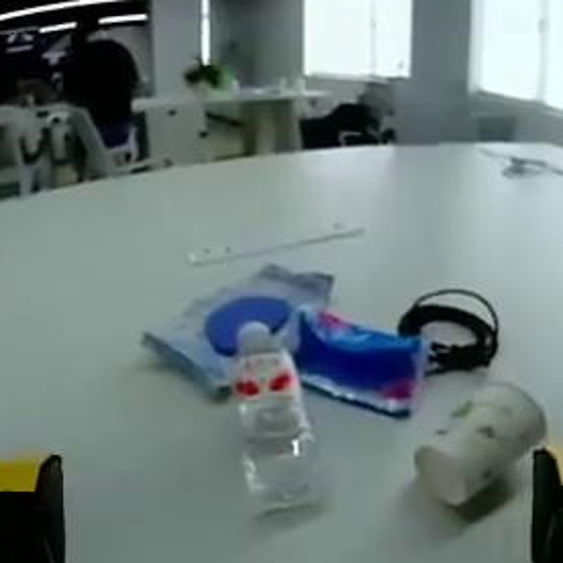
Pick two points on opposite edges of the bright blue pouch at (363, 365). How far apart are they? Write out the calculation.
True size ≈ 12.1 cm
Edges: (297, 348), (422, 381)
Size in pixels = √((422 − 297)² + (381 − 348)²) = 129 px
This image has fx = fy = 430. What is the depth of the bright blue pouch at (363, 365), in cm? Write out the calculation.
Depth = focal length × true size ÷ size in pixels = 430 × 12.1 ÷ 129 = 40.3 cm
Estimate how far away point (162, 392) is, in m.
0.38
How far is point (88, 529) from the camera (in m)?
0.24
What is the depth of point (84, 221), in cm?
77.5
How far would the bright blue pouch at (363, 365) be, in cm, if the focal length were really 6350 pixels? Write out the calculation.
Depth = focal length × true size ÷ size in pixels = 6350 × 12.1 ÷ 129 = 595.6 cm
